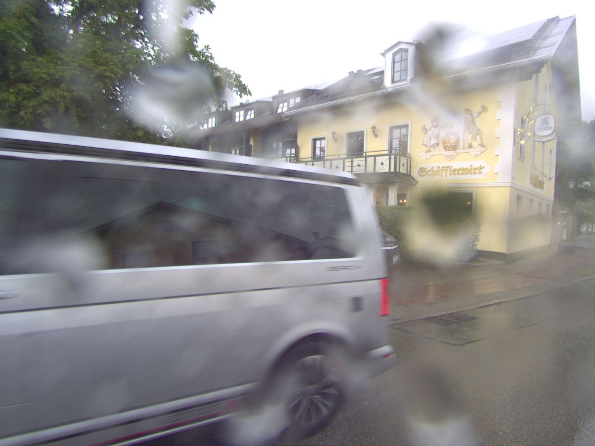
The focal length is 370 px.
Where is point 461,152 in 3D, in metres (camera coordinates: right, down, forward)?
(6.52, -2.69, 14.49)

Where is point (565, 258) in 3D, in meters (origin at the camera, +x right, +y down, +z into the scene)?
(11.38, 1.47, 15.40)

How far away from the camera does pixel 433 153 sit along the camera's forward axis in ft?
50.0

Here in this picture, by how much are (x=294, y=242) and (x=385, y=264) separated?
91 centimetres

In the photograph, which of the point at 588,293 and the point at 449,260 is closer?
the point at 588,293

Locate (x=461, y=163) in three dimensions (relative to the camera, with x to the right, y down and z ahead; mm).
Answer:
(6513, -2259, 14485)

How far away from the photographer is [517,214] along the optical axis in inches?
596

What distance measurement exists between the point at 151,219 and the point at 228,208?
0.46 m

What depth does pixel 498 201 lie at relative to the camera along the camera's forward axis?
44.8 feet

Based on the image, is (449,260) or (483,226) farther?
(483,226)

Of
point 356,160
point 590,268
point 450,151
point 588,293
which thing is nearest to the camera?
point 588,293

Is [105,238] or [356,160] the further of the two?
[356,160]

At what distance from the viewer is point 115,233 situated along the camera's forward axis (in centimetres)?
218

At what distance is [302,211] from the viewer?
2.88m

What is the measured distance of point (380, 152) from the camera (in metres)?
15.4

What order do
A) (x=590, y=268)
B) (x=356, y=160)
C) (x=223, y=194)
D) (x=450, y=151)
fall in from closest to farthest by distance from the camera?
(x=223, y=194), (x=590, y=268), (x=450, y=151), (x=356, y=160)

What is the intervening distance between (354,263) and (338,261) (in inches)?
5.9

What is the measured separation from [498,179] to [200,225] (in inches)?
552

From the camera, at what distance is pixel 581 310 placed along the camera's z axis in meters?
6.72

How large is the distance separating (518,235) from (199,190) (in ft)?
54.5

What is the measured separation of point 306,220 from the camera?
2.65 m

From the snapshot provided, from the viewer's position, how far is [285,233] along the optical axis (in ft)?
8.35

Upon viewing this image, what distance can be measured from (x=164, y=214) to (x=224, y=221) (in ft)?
1.15
